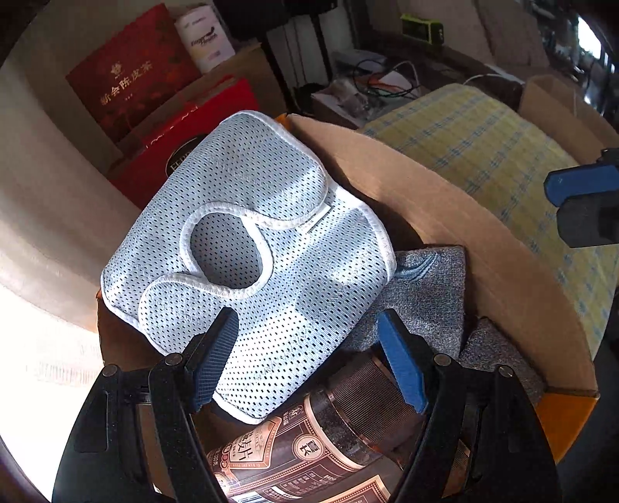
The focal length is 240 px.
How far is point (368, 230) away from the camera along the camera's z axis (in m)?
0.15

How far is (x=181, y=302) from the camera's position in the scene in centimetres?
14.9

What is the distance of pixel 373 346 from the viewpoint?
136mm

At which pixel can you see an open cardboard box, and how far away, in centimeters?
[445,217], 12.3 centimeters

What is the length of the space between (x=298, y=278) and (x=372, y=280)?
0.162 feet

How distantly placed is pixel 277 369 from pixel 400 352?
7.6cm

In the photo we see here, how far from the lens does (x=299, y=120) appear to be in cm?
16.4

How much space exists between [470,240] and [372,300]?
0.225ft

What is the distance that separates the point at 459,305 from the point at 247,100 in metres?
0.45

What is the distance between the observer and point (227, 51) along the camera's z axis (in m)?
0.37

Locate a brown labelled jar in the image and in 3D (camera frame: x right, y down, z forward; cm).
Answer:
(318, 441), at (0.5, 9.9, 9.4)

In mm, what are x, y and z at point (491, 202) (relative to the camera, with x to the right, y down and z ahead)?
(191, -48, 190)

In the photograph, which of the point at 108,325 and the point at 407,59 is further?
the point at 407,59

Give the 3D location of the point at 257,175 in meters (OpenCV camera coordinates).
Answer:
(-0.036, -0.053, 0.163)

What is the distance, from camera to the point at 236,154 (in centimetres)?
15.5

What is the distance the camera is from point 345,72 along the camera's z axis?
805 mm

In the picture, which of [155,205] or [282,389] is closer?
[282,389]

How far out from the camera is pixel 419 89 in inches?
22.49

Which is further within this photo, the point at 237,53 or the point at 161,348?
the point at 237,53
